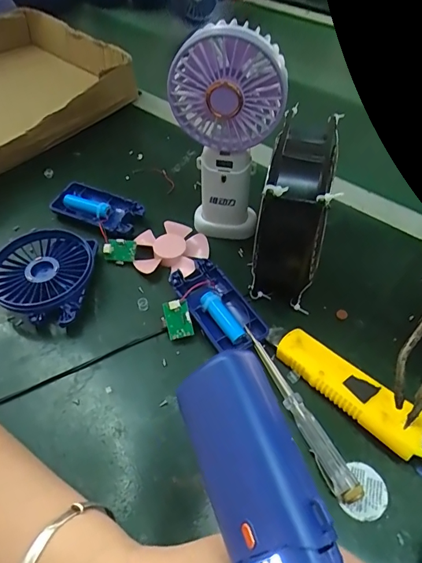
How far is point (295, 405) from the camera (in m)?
0.294
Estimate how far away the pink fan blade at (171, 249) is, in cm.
40.2
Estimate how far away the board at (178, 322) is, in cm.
34.3
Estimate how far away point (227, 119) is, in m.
0.333
